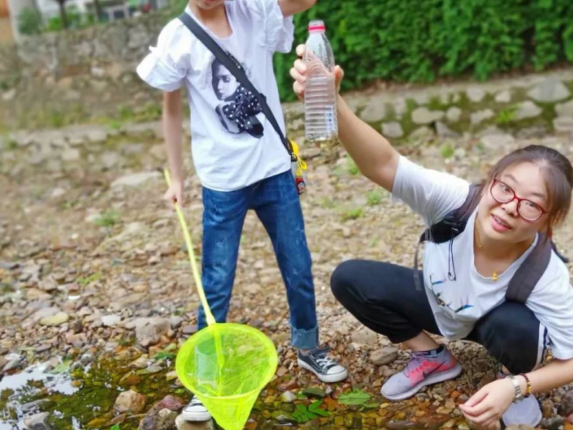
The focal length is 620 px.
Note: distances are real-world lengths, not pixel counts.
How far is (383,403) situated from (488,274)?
674 mm

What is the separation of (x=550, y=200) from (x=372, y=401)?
104 centimetres

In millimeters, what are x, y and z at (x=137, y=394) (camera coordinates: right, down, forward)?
(-606, 726, 2496)

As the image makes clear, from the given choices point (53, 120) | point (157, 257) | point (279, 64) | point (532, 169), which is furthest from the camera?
point (53, 120)

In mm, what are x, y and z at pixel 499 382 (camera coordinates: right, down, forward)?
(659, 519, 1925)

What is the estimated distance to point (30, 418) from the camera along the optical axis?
7.84ft

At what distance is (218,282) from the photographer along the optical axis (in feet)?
7.64

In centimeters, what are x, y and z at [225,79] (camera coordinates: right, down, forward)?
(-22, -48, 222)

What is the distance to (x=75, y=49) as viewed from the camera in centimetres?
773

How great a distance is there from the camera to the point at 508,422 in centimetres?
215

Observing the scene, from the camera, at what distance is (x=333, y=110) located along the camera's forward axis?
1.93m

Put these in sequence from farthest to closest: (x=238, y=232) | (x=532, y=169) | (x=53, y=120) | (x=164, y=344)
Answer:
(x=53, y=120) → (x=164, y=344) → (x=238, y=232) → (x=532, y=169)

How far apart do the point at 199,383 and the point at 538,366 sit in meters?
1.20

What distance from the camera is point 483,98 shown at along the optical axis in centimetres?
565

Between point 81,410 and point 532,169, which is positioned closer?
point 532,169

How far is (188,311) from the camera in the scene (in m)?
3.22

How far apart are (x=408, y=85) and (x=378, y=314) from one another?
4174mm

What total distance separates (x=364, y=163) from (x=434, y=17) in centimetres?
415

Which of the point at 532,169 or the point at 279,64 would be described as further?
the point at 279,64

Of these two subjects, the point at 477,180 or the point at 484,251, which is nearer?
the point at 484,251

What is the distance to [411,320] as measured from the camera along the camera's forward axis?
236cm

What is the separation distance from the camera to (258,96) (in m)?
2.24

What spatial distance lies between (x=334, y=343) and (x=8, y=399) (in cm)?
143
